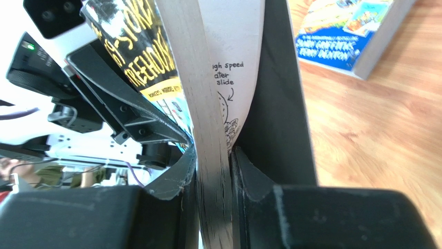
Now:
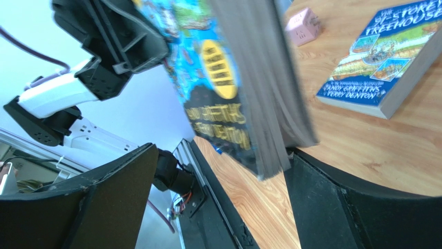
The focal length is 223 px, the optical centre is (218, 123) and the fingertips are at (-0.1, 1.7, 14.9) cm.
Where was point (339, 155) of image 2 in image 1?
[317, 123]
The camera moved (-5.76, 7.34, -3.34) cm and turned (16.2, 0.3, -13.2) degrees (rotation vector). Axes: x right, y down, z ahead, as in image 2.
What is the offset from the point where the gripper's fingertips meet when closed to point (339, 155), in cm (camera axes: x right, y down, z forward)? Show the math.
In image 1: (317, 123)
Lens distortion: small
With the camera's turn undone = (317, 123) rotated by (-16.2, -0.3, 13.2) degrees = (311, 211)
Disparity in y = 211 - 155 = 56 px
Pixels from centre = 211 - 123 = 88 px
Depth = (focal length * move down - pixels from centre * move ahead) / disparity = (223 * 7.34 - 88 * (-3.34)) / 56 = (1636.82 - (-293.92)) / 56 = 1930.74 / 56 = 34.5 cm
Right of the camera ≈ 18.9 cm
Down from the camera ≈ 4.9 cm
From the fingertips = (right, down, depth) - fingertips = (18.9, 4.9, 34.5) - (-0.1, 1.7, 14.9) = (19.0, 3.2, 19.6) cm
Between the fingers? no
